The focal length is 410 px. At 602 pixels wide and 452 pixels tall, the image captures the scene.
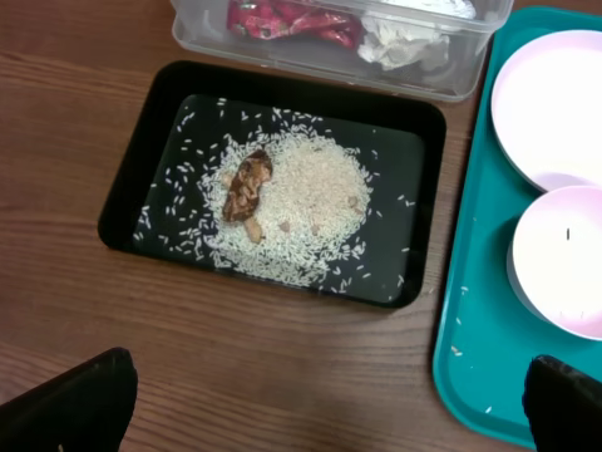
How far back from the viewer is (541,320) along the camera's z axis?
324 mm

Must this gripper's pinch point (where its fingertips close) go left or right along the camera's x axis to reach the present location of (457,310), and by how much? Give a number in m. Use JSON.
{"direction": "right", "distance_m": 0.125}

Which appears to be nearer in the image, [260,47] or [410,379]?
[410,379]

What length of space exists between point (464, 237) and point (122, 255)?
0.30 meters

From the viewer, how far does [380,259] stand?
0.35m

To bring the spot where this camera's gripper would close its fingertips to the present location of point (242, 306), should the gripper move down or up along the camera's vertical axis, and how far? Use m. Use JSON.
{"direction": "down", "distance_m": 0.035}

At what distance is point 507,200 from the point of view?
356mm

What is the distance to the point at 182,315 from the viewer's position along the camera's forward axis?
14.11 inches

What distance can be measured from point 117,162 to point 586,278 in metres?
0.44

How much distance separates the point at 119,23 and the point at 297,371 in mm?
410

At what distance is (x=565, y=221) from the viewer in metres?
0.33

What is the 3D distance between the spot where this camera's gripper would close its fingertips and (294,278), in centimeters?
26.0

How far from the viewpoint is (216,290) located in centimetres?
36.1

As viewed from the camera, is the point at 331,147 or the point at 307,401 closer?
the point at 307,401

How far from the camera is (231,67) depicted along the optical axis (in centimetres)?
42.4

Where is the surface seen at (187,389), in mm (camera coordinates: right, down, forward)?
(-92, 134, 340)

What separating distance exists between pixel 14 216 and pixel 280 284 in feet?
0.86

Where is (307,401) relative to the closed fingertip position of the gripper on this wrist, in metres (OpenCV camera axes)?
(-0.001, 0.107, 0.233)

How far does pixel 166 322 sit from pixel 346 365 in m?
0.16

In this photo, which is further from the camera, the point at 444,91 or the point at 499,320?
the point at 444,91

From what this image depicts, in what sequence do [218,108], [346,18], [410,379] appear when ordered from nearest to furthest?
[410,379] < [346,18] < [218,108]

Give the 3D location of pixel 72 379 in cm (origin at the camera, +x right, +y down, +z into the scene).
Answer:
(-4.2, 2.8, 7.8)

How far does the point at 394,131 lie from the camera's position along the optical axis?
38.6 centimetres

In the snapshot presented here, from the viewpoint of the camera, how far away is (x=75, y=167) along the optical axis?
16.17 inches

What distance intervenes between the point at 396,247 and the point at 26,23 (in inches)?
18.44

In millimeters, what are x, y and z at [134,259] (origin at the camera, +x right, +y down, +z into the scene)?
(-148, 30, 378)

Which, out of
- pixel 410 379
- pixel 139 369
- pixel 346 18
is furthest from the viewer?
pixel 346 18
